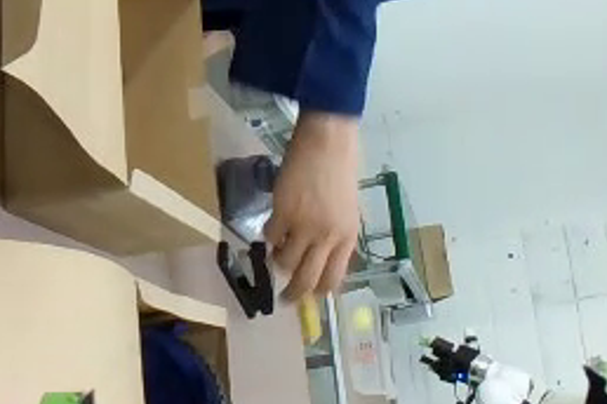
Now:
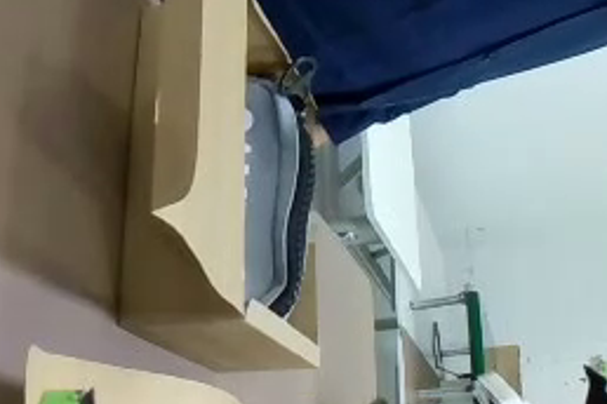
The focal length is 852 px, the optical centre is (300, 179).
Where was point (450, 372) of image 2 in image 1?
[375, 255]
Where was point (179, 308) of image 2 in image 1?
[64, 185]
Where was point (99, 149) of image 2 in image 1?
out of view
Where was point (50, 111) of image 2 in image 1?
out of view
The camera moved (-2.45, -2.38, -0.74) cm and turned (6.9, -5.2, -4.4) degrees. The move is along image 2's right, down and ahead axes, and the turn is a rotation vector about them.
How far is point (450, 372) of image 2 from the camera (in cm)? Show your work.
Match in image 1: (375, 255)
Lens distortion: small
Corrected for the turn = (375, 255) rotated by (-6.9, 5.2, 4.4) degrees = (446, 370)
Parallax in x = 446 - 450 = -4 px, too small to triangulate
Depth: about 256.4 cm
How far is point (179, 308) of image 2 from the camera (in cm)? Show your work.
Match in image 1: (64, 185)
Lens distortion: too large to triangulate
Depth: about 51.5 cm
